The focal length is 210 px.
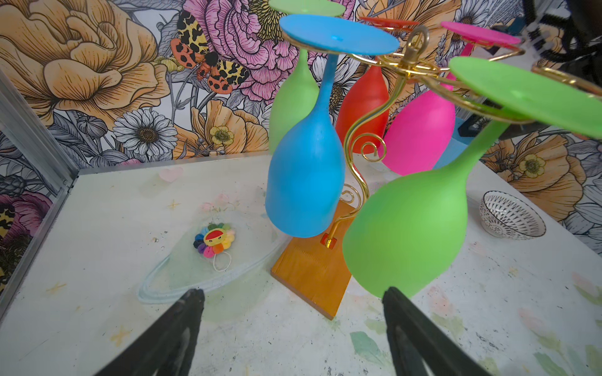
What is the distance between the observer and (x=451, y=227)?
14.2 centimetres

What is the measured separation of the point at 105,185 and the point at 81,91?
0.590 feet

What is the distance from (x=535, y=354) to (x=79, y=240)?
0.78 metres

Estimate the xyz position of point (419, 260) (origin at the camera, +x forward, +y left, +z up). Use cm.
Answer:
(15.3, -9.1, -5.4)

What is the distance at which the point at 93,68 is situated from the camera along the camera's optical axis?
0.40m

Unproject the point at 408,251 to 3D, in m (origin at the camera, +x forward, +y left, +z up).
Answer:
(0.153, -0.083, -0.048)

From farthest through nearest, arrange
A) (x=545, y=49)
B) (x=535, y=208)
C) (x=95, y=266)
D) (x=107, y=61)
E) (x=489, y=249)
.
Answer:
(x=535, y=208) → (x=489, y=249) → (x=107, y=61) → (x=95, y=266) → (x=545, y=49)

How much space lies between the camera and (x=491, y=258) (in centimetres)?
44.4

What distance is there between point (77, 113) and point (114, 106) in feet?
0.23

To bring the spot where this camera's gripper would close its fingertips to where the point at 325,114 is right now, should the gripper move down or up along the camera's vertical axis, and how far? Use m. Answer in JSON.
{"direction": "up", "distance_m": 0.100}

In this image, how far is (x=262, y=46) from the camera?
1.484 ft

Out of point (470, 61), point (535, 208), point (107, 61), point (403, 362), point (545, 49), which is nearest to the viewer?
point (403, 362)

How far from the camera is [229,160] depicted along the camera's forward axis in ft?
1.84

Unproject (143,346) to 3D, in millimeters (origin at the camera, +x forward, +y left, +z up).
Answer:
(63, 44, -46)

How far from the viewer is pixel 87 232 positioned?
0.39 m

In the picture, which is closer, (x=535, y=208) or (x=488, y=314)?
(x=488, y=314)

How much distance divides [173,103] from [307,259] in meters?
0.43

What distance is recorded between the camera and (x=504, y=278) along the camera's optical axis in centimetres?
41.4

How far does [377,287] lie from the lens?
0.18m

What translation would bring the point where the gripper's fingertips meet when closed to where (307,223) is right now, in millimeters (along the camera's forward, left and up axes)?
(114, -15, 12)

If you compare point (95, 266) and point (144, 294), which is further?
point (95, 266)

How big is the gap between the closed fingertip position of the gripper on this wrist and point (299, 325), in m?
0.28

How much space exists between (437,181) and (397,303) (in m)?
0.09

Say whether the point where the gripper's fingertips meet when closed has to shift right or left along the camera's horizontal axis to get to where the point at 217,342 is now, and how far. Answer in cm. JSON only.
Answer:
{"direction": "left", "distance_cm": 10.7}

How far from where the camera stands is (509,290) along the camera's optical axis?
0.40m

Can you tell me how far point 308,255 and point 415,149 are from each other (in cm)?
23.5

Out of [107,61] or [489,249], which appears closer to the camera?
[107,61]
